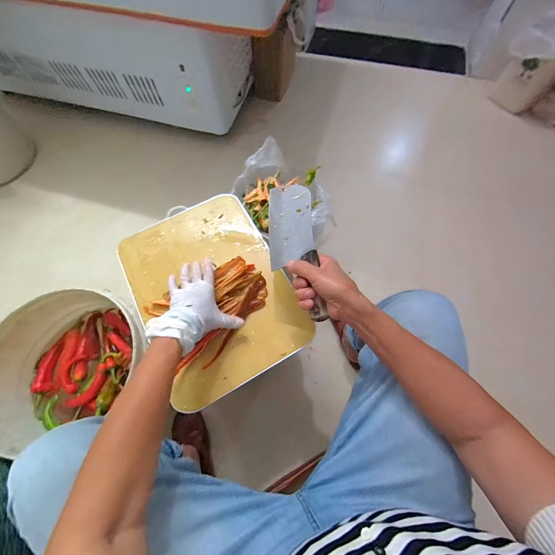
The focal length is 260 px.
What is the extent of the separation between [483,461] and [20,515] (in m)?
0.516

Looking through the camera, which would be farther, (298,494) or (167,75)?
(167,75)

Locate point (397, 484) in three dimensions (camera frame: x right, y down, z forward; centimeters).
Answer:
(16.6, 28.6, 35.5)

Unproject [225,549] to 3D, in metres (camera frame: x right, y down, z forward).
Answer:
(-0.064, 0.336, 0.317)

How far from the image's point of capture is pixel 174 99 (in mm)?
1027

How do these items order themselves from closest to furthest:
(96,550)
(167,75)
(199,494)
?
(96,550), (199,494), (167,75)

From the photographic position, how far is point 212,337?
486 millimetres

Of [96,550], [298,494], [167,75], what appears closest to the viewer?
[96,550]

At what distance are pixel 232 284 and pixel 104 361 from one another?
375 millimetres

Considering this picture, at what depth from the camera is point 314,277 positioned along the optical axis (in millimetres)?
362

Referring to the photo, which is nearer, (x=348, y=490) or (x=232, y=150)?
(x=348, y=490)

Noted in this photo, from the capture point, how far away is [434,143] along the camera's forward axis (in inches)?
59.99

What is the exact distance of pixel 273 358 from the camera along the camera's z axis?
47.4 centimetres

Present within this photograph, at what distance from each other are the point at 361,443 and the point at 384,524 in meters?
0.140

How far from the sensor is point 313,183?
0.708 metres

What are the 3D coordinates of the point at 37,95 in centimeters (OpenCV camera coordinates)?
(-113.4, -86.0, 121.5)

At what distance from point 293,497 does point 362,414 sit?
16.1cm

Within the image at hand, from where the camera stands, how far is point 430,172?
163.0 centimetres

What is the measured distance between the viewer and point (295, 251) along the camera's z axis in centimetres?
41.6

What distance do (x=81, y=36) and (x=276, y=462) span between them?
1.514m

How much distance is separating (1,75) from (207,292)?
156.8cm

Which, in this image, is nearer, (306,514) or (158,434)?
(158,434)

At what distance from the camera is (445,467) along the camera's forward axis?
0.339 meters
